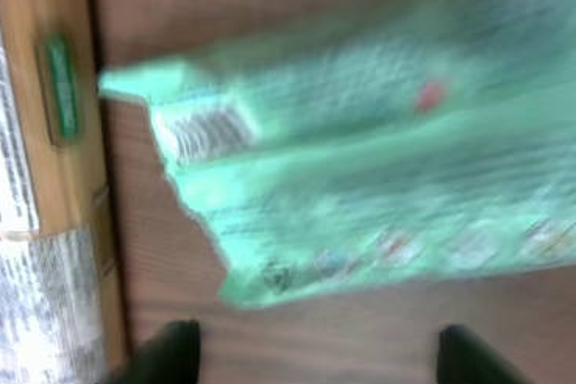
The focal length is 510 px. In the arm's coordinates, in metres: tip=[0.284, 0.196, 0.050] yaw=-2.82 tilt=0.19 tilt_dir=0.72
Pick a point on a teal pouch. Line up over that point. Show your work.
Teal pouch: pixel (525, 125)
Going straight down, the gripper lands at: (359, 183)
Error right in the picture ≈ 0.037 m
Error up in the picture ≈ 0.030 m
Picture right, in the arm's axes = (cos(yaw), sin(yaw)) = (cos(-2.82), sin(-2.82)) = (-0.949, -0.316)
Picture up, in the arm's axes = (-sin(yaw), cos(yaw)) = (0.316, -0.949)
Move = error right * picture right + error up * picture up = 0.037 * (-0.949, -0.316) + 0.030 * (0.316, -0.949) = (-0.026, -0.040) m
Goal = tip + move = (0.284, 0.196) + (-0.026, -0.040) = (0.258, 0.156) m
Length of the move = sqrt((-0.026)^2 + (-0.040)^2) = 0.048 m
Already lined up (within 0.02 m)? 0.048 >= 0.02, so no
